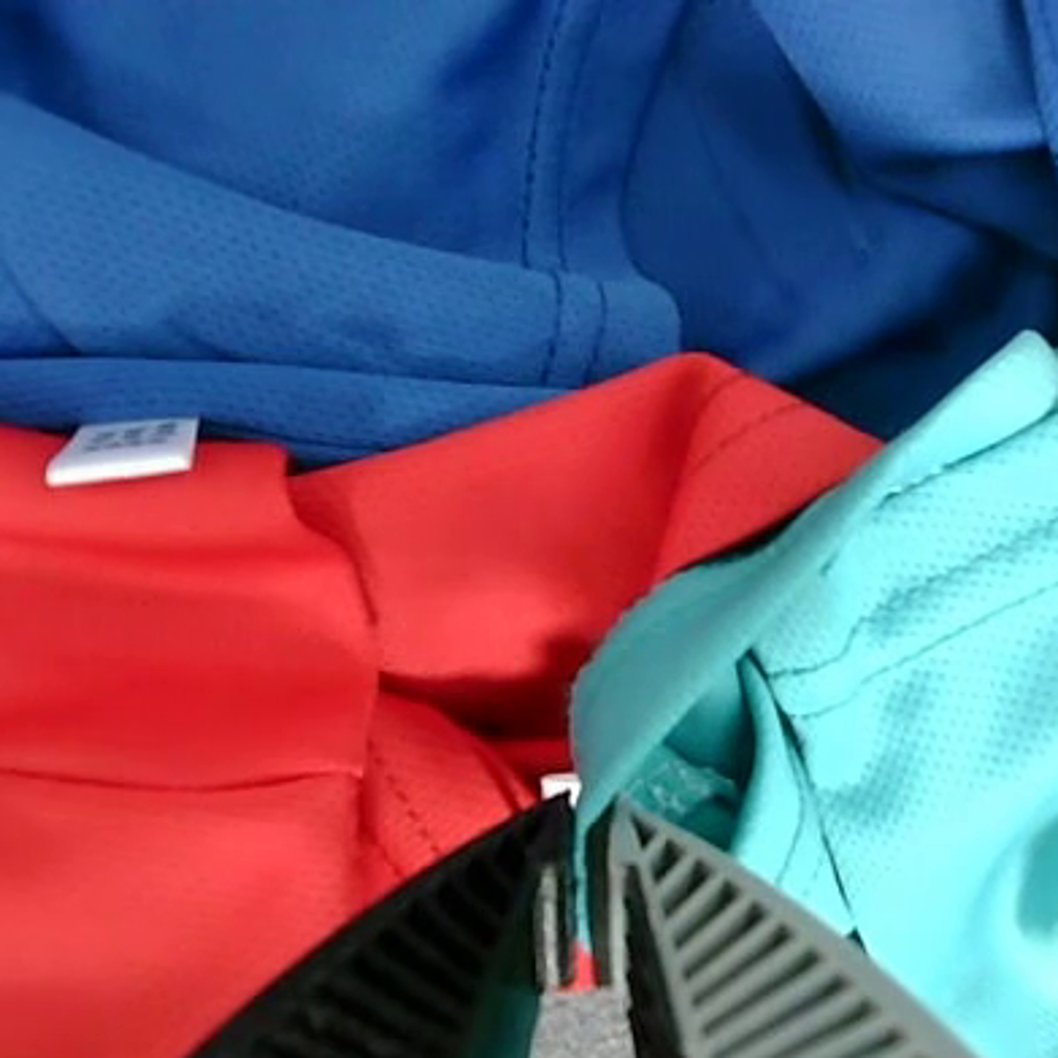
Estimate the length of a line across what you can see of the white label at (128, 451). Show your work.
Physical span ≈ 1.5 cm
Endpoints: (53, 457), (196, 446)
Span in pixels = √((196 − 53)² + (457 − 446)²) = 143 px
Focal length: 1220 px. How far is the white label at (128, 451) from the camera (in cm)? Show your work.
Depth = focal length × physical span / span in pixels = 1220 × 1.5 / 143 = 12.8 cm
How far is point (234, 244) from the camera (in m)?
0.13
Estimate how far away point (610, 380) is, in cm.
14.4
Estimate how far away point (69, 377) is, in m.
0.14
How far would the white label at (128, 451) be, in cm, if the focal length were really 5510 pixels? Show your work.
Depth = focal length × physical span / span in pixels = 5510 × 1.5 / 143 = 57.8 cm
